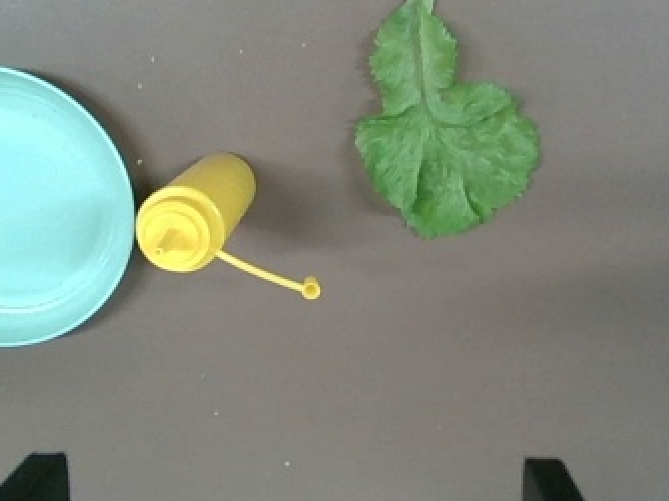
[request] Say how far the surface at (x=456, y=438) is from the surface at (x=572, y=58). Roughly is fine.
[reply] 30 centimeters
[request] Depth reading at the surface at (x=622, y=414)? Roughly is fine.
[reply] 59 centimeters
[request] Work out which of the surface at (x=572, y=58) and the surface at (x=204, y=496) is closer to the camera.
[reply] the surface at (x=572, y=58)
[request] What's the z-distance of the surface at (x=340, y=96) from the camera? Roughly is fine.
[reply] 53 centimeters
[request] how far away is the surface at (x=316, y=134) from the camera in this shot
Roughly is fine.
[reply] 54 centimeters
[request] How far away does the surface at (x=456, y=438) sit from the point where this was shot? Roughly is fine.
[reply] 60 centimeters
[request] How far does the surface at (x=340, y=96) sit from the surface at (x=320, y=284)? Roughly is fine.
[reply] 14 centimeters
